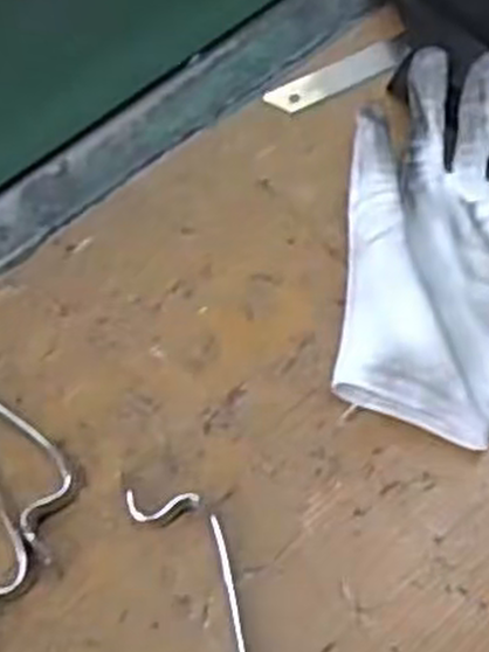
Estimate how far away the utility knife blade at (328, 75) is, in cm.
48.6
